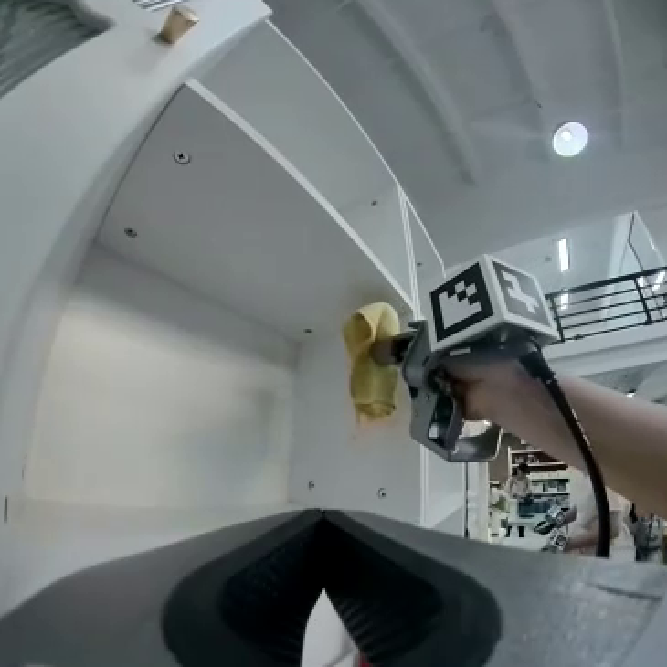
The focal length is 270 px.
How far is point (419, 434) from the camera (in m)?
0.244
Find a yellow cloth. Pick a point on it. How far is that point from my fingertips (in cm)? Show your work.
Where the fingertips would meet: at (335, 500), depth: about 11.0 cm
Yellow cloth: at (373, 382), depth: about 34.0 cm
Ahead = object depth - fingertip depth = 34.0 - 11.0 = 23.0 cm
Right of the fingertips: about 6.3 cm
Down from the fingertips: about -4.2 cm
Straight-line distance = sqrt(ahead^2 + right^2 + down^2) = sqrt(23.0^2 + 6.3^2 + (-4.2)^2) = 24.2 cm
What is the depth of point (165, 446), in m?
0.320
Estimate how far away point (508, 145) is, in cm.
225.8
